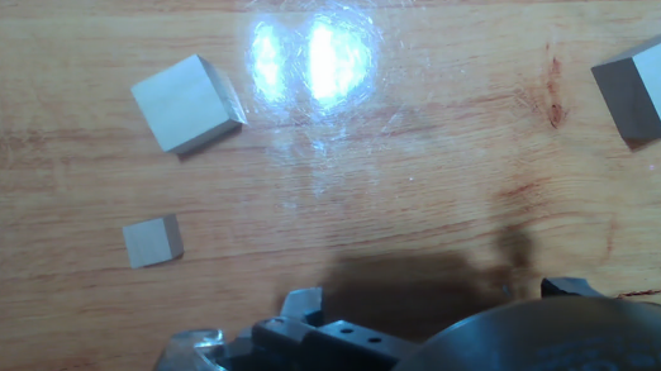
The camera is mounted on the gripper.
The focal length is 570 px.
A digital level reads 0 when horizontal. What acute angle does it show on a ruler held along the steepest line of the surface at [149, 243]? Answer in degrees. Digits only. 5
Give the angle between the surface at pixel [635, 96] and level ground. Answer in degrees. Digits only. 90
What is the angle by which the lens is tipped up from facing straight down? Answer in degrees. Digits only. 4
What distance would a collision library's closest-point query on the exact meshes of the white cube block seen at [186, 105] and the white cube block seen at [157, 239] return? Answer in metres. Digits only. 0.05
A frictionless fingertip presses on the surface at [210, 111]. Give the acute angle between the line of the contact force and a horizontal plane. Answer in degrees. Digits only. 89
